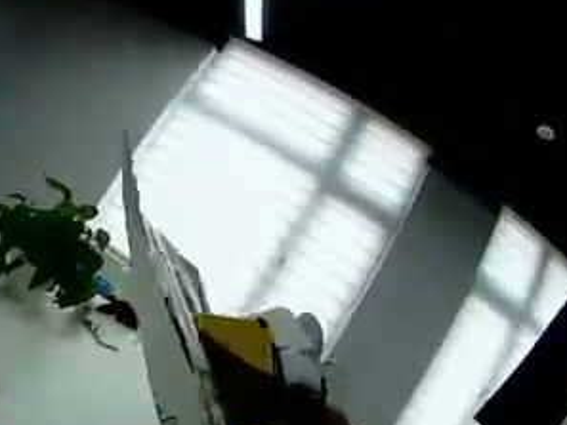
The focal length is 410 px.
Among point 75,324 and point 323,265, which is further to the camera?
point 323,265

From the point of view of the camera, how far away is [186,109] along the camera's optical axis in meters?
2.772

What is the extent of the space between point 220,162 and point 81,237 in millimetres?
1752

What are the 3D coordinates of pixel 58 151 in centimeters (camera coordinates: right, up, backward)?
(-156.2, 46.6, -250.8)

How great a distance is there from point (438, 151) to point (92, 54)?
2733 millimetres

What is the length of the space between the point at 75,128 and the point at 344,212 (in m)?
1.981

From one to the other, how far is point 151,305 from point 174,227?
8.320ft

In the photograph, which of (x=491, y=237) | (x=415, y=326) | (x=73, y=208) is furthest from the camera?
(x=491, y=237)

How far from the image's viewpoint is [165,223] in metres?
2.556

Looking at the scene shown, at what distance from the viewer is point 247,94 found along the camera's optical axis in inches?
112.61

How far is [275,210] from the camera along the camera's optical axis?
2674mm

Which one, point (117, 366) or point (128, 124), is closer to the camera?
point (117, 366)

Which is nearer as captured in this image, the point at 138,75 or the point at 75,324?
the point at 75,324

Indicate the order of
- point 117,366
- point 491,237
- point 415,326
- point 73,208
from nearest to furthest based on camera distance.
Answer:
1. point 117,366
2. point 73,208
3. point 415,326
4. point 491,237

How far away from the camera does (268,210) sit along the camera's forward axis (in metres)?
2.667

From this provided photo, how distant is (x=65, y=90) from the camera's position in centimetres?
262.3

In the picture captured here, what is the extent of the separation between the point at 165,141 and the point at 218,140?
37.2 cm

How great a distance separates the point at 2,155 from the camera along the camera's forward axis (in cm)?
242.5

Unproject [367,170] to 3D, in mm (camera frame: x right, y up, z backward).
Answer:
(601, 301, -2823)

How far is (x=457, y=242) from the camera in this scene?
2.738 m

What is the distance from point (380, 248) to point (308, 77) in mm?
1359

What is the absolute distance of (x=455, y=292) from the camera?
104.18 inches

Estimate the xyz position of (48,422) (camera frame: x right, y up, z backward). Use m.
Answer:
(-0.361, -0.332, -0.494)
